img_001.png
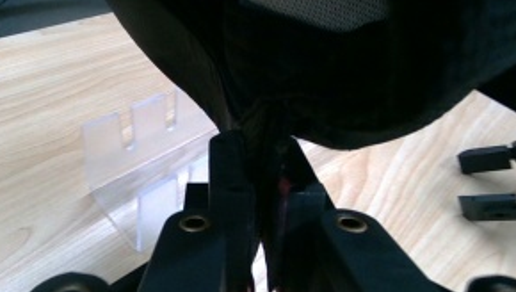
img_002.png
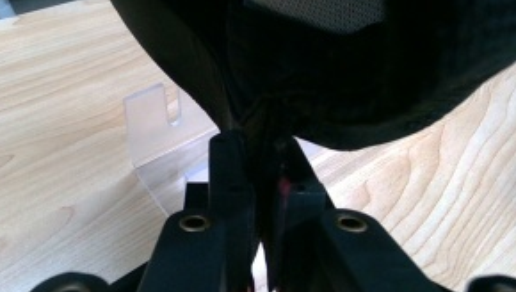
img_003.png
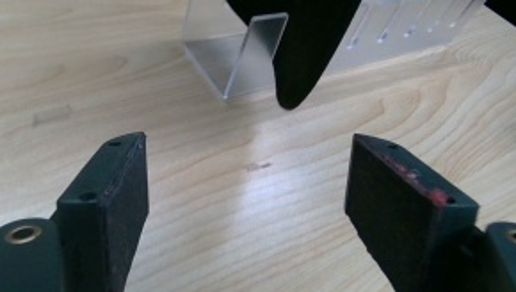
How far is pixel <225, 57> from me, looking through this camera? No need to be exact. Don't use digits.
Two hundred ninety-six millimetres
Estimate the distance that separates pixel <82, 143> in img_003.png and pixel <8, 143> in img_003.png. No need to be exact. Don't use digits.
Thirty-eight millimetres
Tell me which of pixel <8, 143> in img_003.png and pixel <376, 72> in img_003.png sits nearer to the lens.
Pixel <8, 143> in img_003.png
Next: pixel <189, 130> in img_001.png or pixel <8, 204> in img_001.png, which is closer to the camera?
Pixel <8, 204> in img_001.png
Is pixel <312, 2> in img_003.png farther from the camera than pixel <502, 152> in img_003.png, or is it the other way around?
Pixel <502, 152> in img_003.png
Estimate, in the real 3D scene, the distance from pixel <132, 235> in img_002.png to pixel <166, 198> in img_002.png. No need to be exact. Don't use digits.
Thirty-four millimetres
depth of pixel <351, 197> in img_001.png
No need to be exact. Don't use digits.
Three hundred thirty-nine millimetres
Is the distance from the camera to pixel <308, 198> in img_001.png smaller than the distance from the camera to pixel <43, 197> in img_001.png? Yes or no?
Yes
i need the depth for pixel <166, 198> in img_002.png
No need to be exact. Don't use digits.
Two hundred fifty-four millimetres
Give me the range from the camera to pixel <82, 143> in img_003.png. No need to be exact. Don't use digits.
Two hundred six millimetres
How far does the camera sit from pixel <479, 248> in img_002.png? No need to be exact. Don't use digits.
Two hundred seventy-seven millimetres
